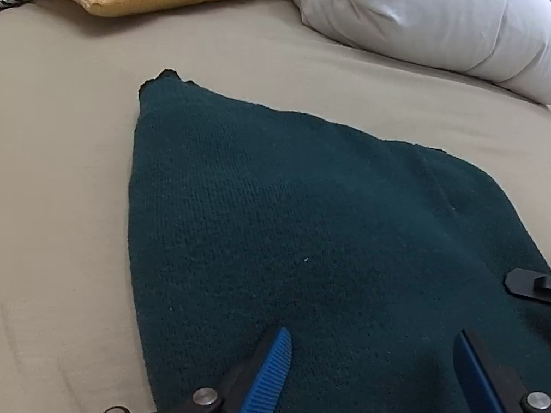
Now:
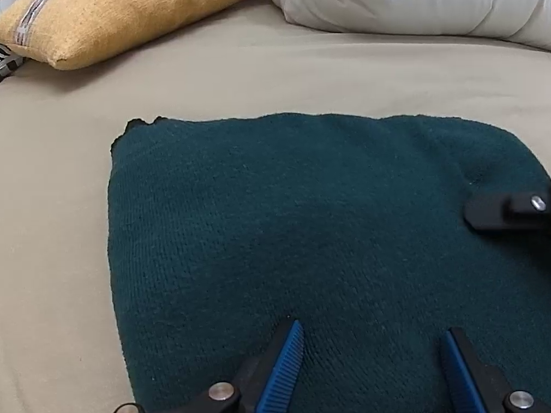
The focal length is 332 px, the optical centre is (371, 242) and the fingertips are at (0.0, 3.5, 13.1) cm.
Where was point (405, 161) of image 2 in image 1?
[399, 179]
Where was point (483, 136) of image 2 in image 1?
[465, 173]
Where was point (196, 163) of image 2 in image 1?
[231, 129]
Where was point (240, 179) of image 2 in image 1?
[269, 153]
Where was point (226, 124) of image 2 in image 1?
[255, 107]
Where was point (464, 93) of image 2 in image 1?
[449, 126]
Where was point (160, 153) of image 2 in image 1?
[196, 110]
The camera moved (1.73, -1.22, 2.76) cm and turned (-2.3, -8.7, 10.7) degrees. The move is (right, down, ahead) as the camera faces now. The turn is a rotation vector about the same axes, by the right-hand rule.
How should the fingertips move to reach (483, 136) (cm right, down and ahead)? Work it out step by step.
Same point in image 1: (465, 173)
Lens distortion: too large to triangulate
Depth by eye ≈ 20.6 cm
Right of the camera ≈ 7.5 cm
Down from the camera ≈ -7.1 cm
Offset = (right, down, depth) - fingertips = (7.5, -7.1, 20.6) - (0.0, 3.5, 13.1) = (7.5, -10.6, 7.5) cm
If I closed now, would that point be between the fingertips? no
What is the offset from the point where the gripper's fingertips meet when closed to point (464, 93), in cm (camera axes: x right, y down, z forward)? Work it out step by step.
Same point in image 1: (449, 126)
Lens distortion: too large to triangulate
Depth by eye ≈ 28.7 cm
Right of the camera ≈ 8.9 cm
Down from the camera ≈ -14.4 cm
Offset = (right, down, depth) - fingertips = (8.9, -14.4, 28.7) - (0.0, 3.5, 13.1) = (8.9, -17.9, 15.6) cm
If I closed now, would that point be between the fingertips? no
